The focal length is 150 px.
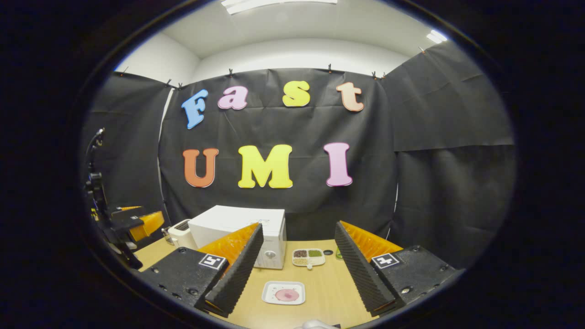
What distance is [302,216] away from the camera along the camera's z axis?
924 mm

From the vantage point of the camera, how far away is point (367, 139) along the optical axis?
87.9 centimetres

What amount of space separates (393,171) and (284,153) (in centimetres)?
76.9

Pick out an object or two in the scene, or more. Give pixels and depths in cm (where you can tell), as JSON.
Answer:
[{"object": "white square plate", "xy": [284, 293]}, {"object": "white toaster", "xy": [182, 233], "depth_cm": 41.9}]

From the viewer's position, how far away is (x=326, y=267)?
0.498m

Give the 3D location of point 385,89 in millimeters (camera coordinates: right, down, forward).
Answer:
(710, -695, 818)

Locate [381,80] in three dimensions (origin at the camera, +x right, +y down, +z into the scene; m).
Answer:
(0.712, -0.807, 0.816)

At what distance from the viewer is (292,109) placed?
0.907 meters

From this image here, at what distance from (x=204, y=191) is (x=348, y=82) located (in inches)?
56.10

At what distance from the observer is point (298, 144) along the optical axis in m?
0.922

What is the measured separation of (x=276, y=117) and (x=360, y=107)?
0.598m

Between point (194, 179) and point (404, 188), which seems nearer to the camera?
point (404, 188)

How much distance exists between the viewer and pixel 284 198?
925 millimetres

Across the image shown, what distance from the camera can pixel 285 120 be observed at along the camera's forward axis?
2.991 ft

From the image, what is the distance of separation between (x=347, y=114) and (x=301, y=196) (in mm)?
696

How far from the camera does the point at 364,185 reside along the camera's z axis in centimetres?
89.0
